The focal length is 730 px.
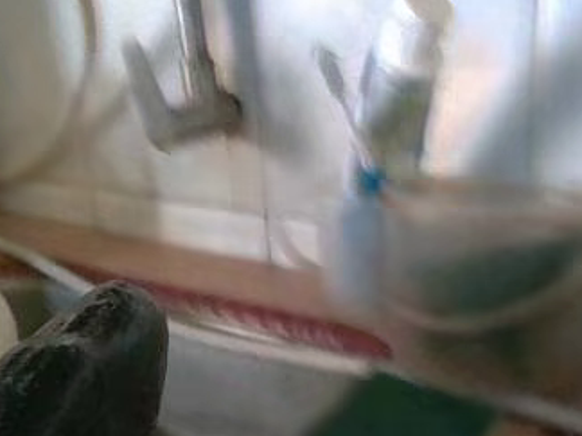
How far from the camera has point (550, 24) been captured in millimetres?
370

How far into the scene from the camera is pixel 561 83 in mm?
374

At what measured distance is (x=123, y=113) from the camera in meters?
0.578

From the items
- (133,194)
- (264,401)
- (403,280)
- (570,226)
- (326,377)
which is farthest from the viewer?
(133,194)

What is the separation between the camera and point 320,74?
0.461 meters

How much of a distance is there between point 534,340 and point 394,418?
2.87 inches

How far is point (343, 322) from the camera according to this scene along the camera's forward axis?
0.424 metres

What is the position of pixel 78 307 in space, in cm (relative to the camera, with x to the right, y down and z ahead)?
(-2.6, 1.1, 9.1)

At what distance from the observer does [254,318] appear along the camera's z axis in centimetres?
44.9

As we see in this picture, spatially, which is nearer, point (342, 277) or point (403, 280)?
point (403, 280)

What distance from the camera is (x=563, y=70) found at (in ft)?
1.221

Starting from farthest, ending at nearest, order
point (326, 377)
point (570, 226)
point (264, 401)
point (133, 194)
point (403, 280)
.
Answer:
1. point (133, 194)
2. point (264, 401)
3. point (326, 377)
4. point (403, 280)
5. point (570, 226)

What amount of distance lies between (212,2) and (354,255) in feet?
0.654

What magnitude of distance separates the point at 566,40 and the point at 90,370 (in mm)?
350

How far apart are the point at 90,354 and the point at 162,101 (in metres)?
0.391

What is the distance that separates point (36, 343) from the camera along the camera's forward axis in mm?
79

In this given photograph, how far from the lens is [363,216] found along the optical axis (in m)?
0.392

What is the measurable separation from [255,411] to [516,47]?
26.8 centimetres

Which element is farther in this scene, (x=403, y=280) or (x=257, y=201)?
(x=257, y=201)

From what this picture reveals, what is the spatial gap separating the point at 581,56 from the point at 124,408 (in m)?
0.343

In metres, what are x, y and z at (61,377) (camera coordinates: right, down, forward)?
(-0.023, 0.016, 0.072)

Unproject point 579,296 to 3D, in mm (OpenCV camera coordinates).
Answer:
(124, 34, 302)

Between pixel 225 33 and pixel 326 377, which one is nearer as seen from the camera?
pixel 326 377
